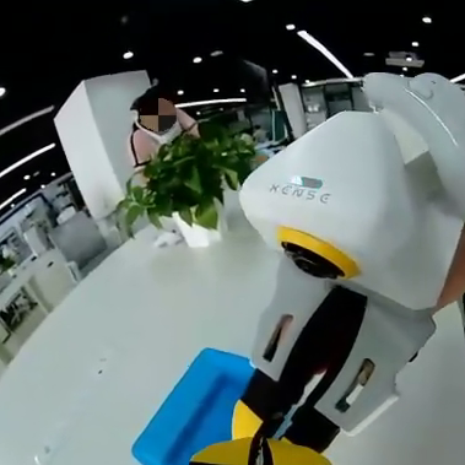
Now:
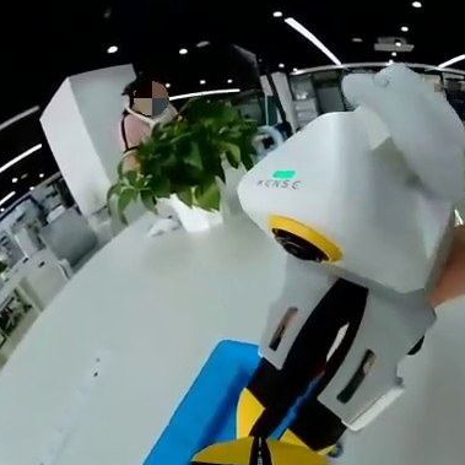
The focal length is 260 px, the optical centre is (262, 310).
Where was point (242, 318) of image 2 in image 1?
[228, 329]
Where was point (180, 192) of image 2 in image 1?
[182, 210]
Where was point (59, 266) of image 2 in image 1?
[67, 268]
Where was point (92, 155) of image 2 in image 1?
[104, 159]
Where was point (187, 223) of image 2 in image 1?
[188, 238]
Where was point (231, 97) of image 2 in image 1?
[243, 106]
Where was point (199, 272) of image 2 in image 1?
[196, 286]
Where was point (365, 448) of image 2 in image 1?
hidden
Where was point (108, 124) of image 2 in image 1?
[120, 130]
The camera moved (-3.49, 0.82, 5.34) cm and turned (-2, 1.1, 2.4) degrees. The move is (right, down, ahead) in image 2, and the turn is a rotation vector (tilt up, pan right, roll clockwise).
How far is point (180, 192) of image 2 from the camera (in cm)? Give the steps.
In image 1: (182, 210)
Lens distortion: too large to triangulate
Depth by eye ≈ 52.1 cm
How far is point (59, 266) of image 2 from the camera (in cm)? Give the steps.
In image 1: (67, 268)
Lens distortion: too large to triangulate
Depth by eye ≈ 173.1 cm
